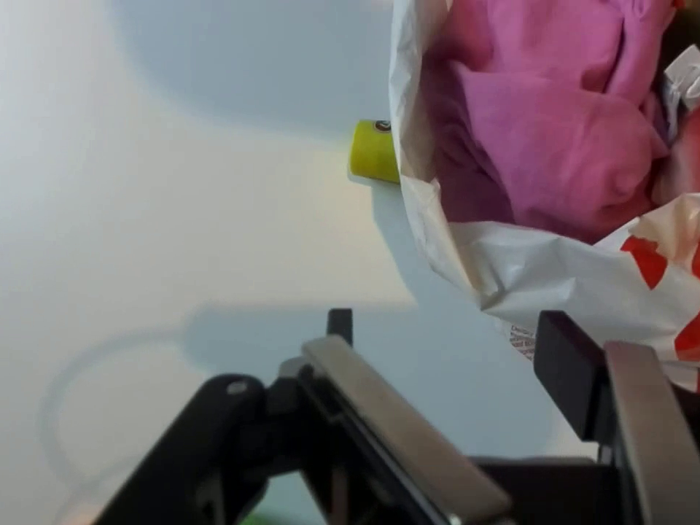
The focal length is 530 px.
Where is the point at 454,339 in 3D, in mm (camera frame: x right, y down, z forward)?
(76, 56, 387)

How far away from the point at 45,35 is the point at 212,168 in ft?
0.530

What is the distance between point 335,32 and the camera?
0.385m

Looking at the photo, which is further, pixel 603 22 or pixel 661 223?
pixel 603 22

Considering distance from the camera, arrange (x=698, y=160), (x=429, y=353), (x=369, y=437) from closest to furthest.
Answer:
(x=369, y=437)
(x=698, y=160)
(x=429, y=353)

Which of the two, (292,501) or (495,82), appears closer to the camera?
(495,82)

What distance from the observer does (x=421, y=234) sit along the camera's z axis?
277mm

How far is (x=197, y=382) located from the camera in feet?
1.316

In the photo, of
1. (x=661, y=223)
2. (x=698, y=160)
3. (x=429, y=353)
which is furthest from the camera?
(x=429, y=353)

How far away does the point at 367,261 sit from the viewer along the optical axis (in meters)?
0.388

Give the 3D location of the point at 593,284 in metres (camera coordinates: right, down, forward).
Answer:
(0.114, 0.010, 0.251)

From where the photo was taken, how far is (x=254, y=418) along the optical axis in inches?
4.11

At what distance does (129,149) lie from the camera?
39.4 cm

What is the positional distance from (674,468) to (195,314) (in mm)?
355

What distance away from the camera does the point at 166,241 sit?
1.296 feet

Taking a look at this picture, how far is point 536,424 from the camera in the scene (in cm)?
38.8

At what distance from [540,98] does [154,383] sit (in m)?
0.327

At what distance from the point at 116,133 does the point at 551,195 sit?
305 millimetres

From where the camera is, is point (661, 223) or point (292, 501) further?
point (292, 501)

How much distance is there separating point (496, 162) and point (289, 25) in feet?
0.629

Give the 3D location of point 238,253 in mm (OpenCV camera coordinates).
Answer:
(-82, -7, 393)

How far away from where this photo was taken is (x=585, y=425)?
5.44 inches

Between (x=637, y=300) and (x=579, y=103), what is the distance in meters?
0.106
